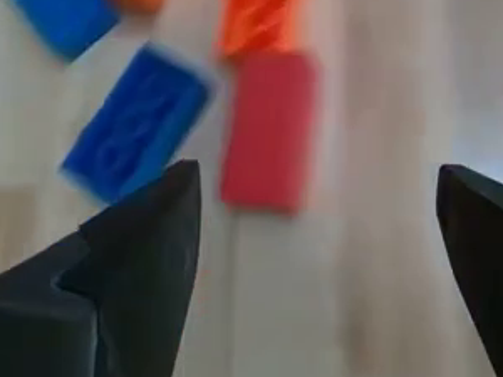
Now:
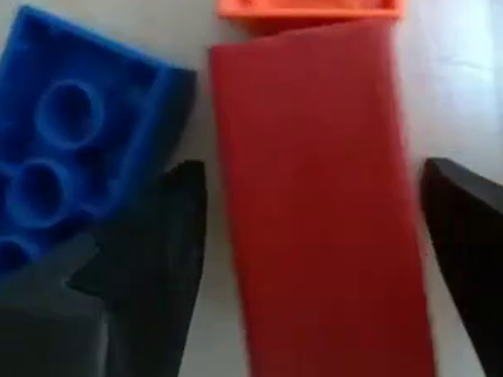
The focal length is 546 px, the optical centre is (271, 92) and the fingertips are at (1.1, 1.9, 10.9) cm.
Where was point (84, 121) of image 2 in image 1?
[157, 98]
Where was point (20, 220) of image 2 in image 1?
[119, 135]
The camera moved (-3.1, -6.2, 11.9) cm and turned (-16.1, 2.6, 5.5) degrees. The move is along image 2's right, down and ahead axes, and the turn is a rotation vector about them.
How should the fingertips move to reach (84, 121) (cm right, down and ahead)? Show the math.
In image 1: (157, 98)
Lens distortion: small
Without the rotation = (157, 98) rotated by (16.1, -2.6, -5.5) degrees = (120, -47)
Shift in y = -47 − 121 = -168 px
Pixels from centre = -47 − 92 = -139 px
Depth = (focal length × move down − pixels from centre × move ahead) ÷ shift = (546 × (-6.2) − (-139) × 11.9) ÷ (-168) = (-3385.2 − (-1654.1)) ÷ (-168) = -1731.1 ÷ (-168) = 10.3 cm
Right of the camera = (x − centre x) × depth ÷ focal length = (84 − 271) × 10.3 ÷ 546 = -3.5 cm
Down from the camera = (y − centre y) × depth ÷ focal length = (121 − 92) × 10.3 ÷ 546 = 0.5 cm
From the fingertips = (right, down, depth) − fingertips = (-3.5, 0.5, 10.3) − (1.1, 1.9, 10.9) = (-4.6, -1.4, -0.6) cm
Between the fingers? maybe
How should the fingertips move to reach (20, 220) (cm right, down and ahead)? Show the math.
In image 1: (119, 135)
Lens distortion: small
Without the rotation = (119, 135) rotated by (16.1, -2.6, -5.5) degrees = (87, -4)
Shift in y = -4 − 220 = -224 px
Pixels from centre = -4 − 92 = -96 px
Depth = (focal length × move down − pixels from centre × move ahead) ÷ shift = (546 × (-6.2) − (-96) × 11.9) ÷ (-224) = (-3385.2 − (-1142.4)) ÷ (-224) = -2242.8 ÷ (-224) = 10.0 cm
Right of the camera = (x − centre x) × depth ÷ focal length = (20 − 271) × 10.0 ÷ 546 = -4.6 cm
Down from the camera = (y − centre y) × depth ÷ focal length = (220 − 92) × 10.0 ÷ 546 = 2.3 cm
From the fingertips = (right, down, depth) − fingertips = (-4.6, 2.3, 10.0) − (1.1, 1.9, 10.9) = (-5.7, 0.4, -0.9) cm
Between the fingers? no
